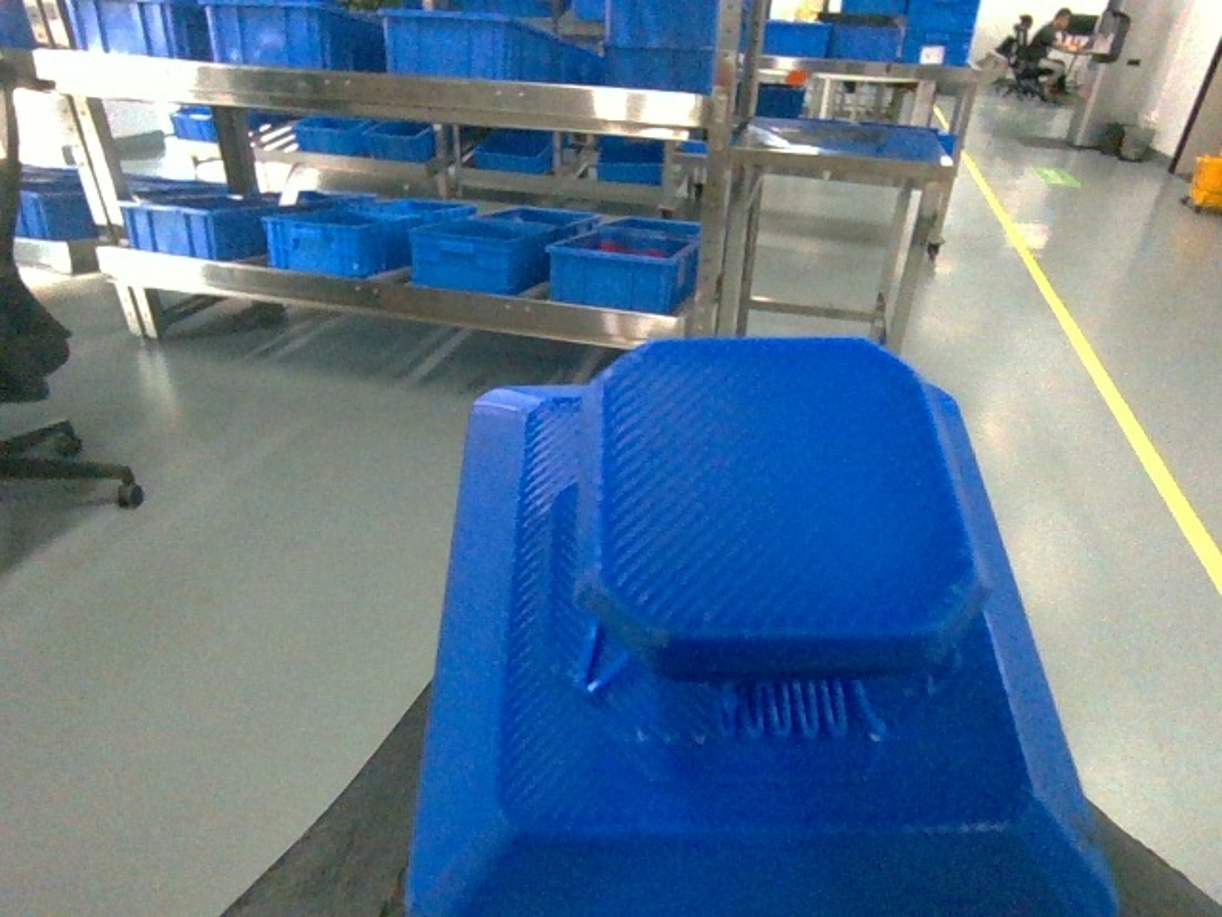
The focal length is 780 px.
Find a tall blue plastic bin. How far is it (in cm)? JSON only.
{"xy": [736, 535], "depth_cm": 6.2}
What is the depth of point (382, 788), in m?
0.071
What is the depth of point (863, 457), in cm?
6.5
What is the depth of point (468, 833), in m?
0.061
